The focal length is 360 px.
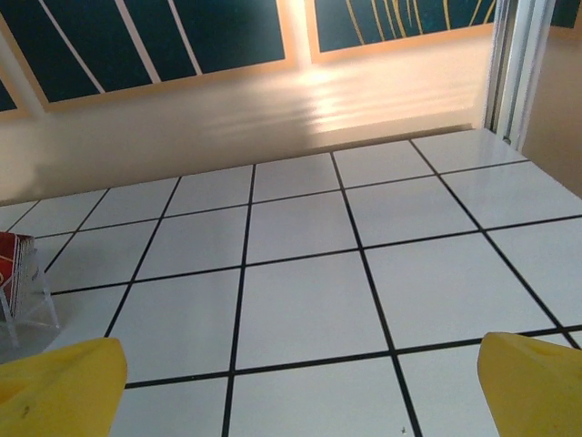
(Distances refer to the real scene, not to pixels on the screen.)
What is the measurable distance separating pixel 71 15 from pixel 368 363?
0.48m

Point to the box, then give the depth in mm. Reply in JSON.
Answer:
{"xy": [16, 273], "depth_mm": 243}

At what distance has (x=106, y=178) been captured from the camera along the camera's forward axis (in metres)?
0.51

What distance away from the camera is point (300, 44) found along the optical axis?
0.43 metres

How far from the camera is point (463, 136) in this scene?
17.26 inches

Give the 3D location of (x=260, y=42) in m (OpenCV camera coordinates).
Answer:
(-0.036, -0.215, 0.427)

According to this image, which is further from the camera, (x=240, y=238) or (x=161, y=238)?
(x=161, y=238)

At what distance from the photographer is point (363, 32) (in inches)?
16.71

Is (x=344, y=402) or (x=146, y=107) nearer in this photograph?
(x=344, y=402)

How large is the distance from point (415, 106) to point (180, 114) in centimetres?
30.9

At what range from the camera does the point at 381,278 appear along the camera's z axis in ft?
0.88

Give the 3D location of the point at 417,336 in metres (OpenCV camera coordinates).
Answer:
(0.079, 0.071, 0.222)

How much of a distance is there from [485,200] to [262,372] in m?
0.25

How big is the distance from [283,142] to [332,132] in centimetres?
6.8

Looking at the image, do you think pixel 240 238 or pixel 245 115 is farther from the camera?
pixel 245 115

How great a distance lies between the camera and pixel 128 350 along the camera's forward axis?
0.25 m

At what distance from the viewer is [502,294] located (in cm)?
23.7

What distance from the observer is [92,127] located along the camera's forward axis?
47.4 cm
